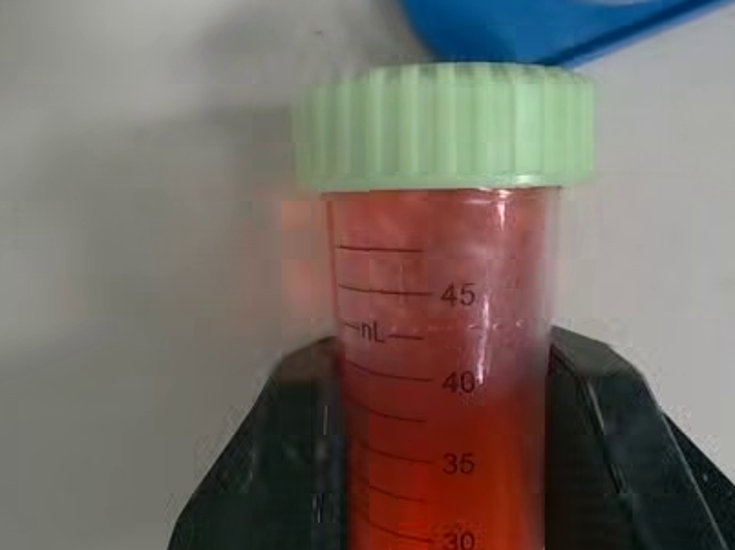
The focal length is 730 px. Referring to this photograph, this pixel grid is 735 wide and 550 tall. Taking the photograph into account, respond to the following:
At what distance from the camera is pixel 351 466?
0.091m

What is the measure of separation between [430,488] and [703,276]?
4.8cm

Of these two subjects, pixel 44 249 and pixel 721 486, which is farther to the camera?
pixel 44 249

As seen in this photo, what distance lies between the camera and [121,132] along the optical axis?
0.320 feet

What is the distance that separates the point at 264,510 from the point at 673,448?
4.1cm

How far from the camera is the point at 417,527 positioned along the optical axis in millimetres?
85

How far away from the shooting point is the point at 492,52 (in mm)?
90

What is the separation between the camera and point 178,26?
96 mm

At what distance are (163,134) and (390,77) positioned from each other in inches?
1.35

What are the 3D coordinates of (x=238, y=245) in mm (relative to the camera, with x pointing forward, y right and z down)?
(96, -17, -4)

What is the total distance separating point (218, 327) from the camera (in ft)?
0.314

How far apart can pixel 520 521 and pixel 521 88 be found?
0.167 feet

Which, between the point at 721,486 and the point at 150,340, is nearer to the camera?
the point at 721,486

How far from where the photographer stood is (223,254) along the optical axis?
96 mm

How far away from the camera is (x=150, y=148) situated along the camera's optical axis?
98mm

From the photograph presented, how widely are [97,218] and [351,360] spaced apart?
1.60 inches

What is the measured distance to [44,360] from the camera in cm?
10.0

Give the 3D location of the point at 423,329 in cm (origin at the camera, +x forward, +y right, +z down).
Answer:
(8.2, 0.6, 0.6)

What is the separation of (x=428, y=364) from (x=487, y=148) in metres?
0.025

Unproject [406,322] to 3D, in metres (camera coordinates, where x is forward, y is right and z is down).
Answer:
(0.083, 0.004, 0.006)
